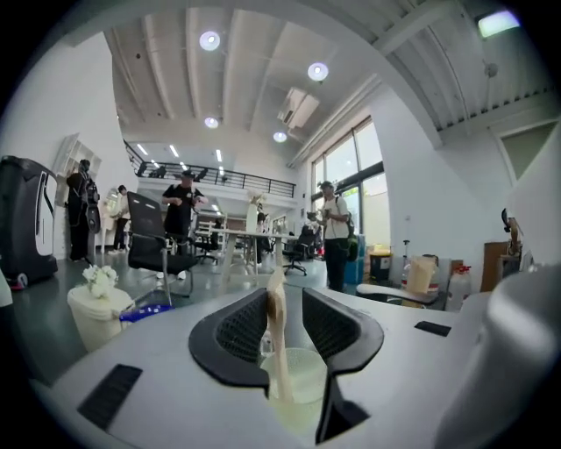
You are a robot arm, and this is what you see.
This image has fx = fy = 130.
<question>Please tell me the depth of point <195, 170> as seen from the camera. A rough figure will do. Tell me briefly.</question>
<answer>5.3 metres, roughly.</answer>
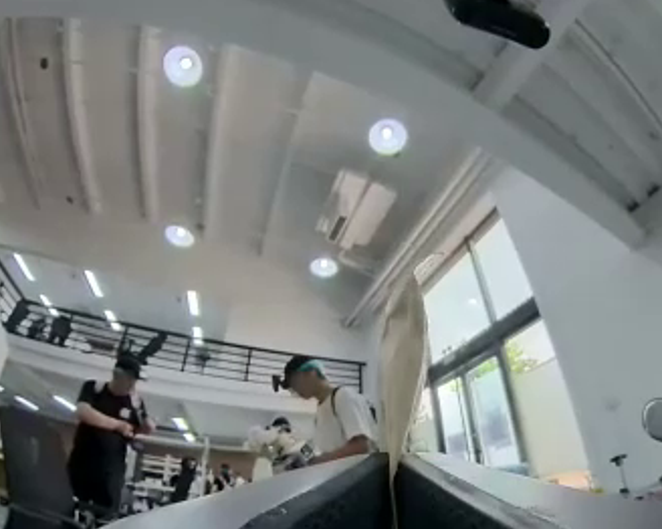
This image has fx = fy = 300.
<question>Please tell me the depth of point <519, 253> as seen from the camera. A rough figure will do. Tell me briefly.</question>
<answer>3.2 metres, roughly.</answer>
